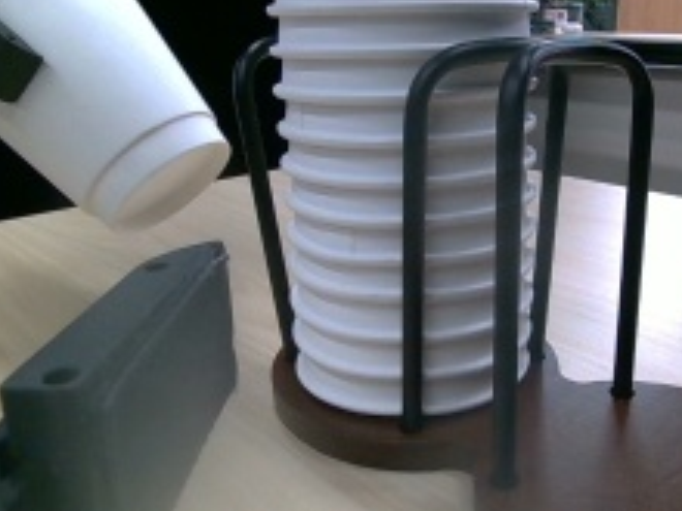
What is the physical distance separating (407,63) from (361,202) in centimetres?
4.3

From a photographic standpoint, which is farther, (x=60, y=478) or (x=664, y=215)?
(x=664, y=215)

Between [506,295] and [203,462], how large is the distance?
0.388 feet

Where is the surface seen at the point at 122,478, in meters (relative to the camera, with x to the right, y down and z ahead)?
(-0.021, 0.022, 0.070)

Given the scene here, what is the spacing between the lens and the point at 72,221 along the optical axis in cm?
51.0

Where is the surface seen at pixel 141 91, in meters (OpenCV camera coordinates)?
(-0.075, -0.063, 0.270)

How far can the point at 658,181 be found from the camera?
149.3 cm

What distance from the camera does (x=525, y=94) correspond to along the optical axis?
15.8 cm

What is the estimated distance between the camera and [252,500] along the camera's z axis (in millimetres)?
208

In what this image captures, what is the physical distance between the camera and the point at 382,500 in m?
0.20

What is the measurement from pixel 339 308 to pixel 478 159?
0.212 ft

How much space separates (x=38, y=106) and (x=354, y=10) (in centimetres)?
14.5

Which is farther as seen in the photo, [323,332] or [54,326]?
[54,326]

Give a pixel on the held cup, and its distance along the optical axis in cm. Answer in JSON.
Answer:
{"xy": [94, 88], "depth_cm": 26.6}

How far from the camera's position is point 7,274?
41.3 centimetres

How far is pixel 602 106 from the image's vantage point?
156.2 cm

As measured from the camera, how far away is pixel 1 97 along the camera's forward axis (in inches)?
10.50

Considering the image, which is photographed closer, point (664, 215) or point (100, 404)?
point (100, 404)
